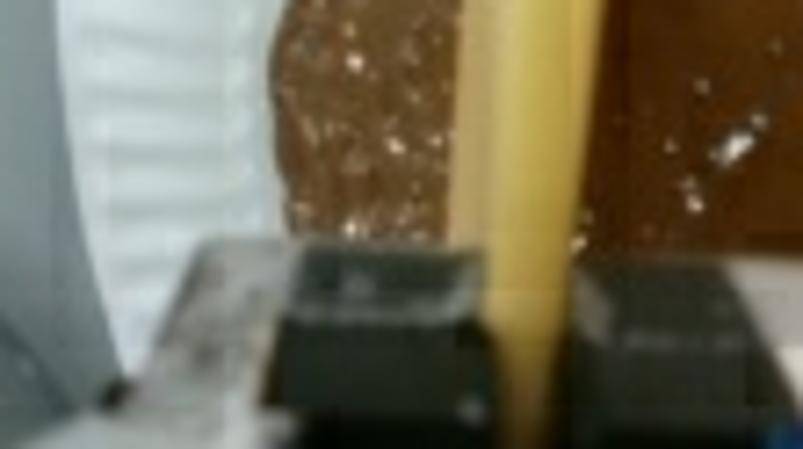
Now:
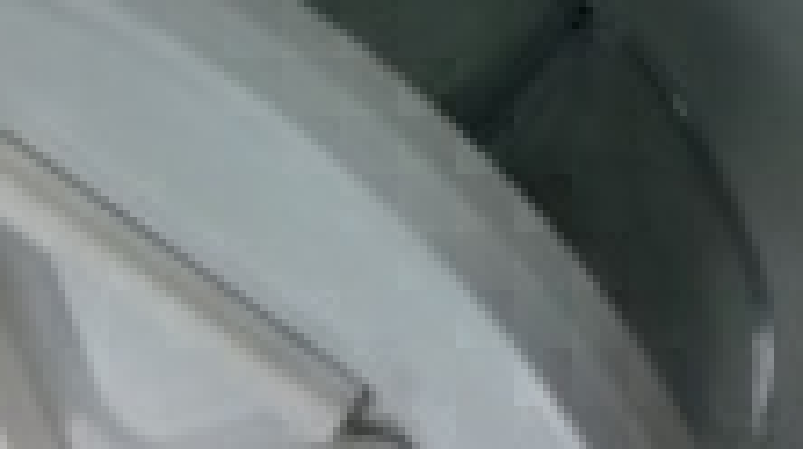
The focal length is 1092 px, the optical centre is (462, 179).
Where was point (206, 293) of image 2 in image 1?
out of view
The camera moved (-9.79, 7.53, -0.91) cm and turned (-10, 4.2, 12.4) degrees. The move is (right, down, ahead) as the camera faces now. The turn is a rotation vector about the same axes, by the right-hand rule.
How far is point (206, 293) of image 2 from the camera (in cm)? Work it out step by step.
Match in image 1: out of view, so can't triangulate
Estimated depth: about 18.8 cm
